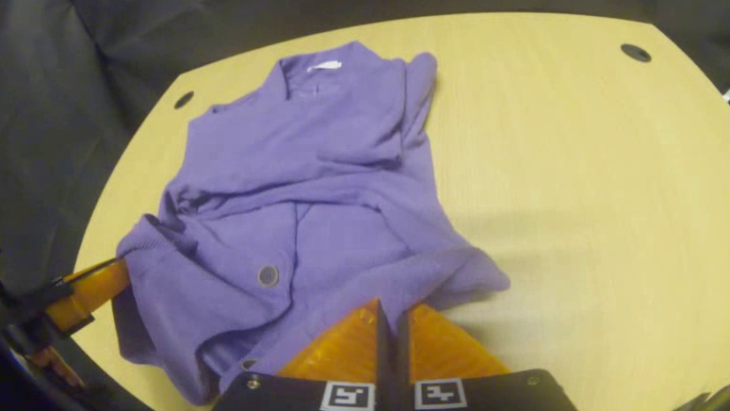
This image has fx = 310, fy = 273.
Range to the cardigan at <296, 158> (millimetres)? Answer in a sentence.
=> In camera coordinates, the cardigan at <296, 158> has a depth of 294 mm.
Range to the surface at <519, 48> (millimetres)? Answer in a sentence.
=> In camera coordinates, the surface at <519, 48> has a depth of 340 mm.
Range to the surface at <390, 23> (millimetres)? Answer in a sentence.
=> In camera coordinates, the surface at <390, 23> has a depth of 462 mm.
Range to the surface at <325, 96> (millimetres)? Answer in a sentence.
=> In camera coordinates, the surface at <325, 96> has a depth of 357 mm.
